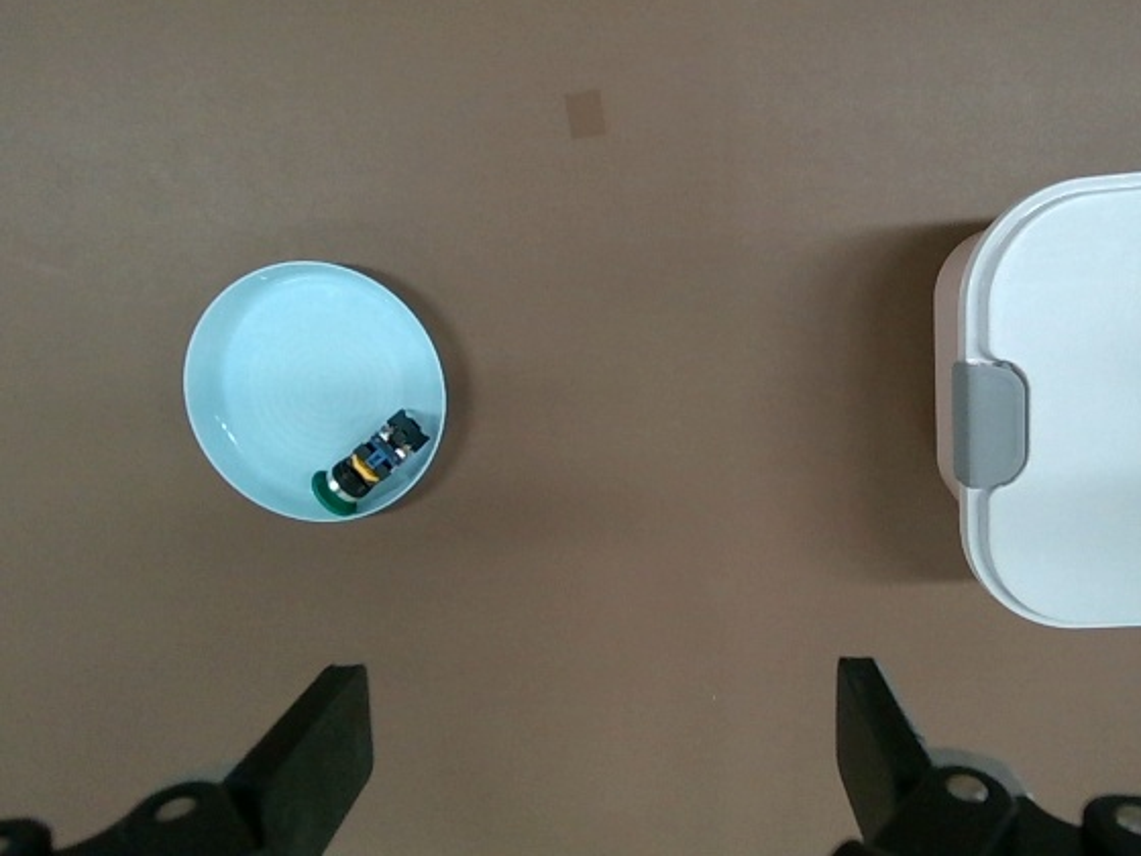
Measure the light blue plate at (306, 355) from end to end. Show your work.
Physical size ≈ 18.8 cm
Edge pixels: (186, 391), (445, 391)
Size in pixels = 445 - 186 = 259 px
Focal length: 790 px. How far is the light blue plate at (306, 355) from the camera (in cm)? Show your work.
Depth = focal length × physical size / size in pixels = 790 × 18.8 / 259 = 57.3 cm
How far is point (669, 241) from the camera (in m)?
0.541
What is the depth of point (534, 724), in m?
0.606
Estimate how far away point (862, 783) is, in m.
0.129
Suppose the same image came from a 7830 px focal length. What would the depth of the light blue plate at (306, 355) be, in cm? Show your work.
Depth = focal length × physical size / size in pixels = 7830 × 18.8 / 259 = 568.4 cm
